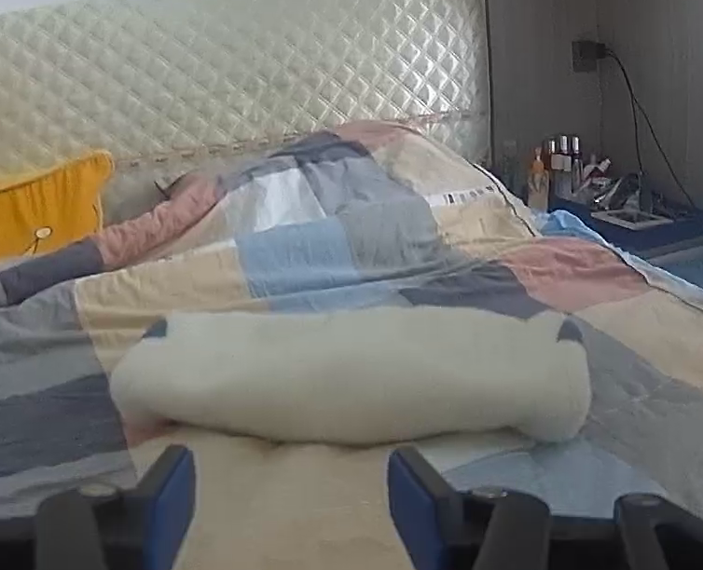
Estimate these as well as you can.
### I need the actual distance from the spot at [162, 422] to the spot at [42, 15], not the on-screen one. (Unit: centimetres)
My estimate is 105.3 centimetres.

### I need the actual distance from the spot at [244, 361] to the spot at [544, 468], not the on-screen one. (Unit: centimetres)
My estimate is 30.1 centimetres.

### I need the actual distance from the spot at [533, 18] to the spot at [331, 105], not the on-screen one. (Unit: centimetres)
My estimate is 66.5 centimetres.

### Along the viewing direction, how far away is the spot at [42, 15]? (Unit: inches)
51.0 inches from the camera.

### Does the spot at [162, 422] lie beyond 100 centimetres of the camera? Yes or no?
no

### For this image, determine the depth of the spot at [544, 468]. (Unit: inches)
Around 22.1 inches.

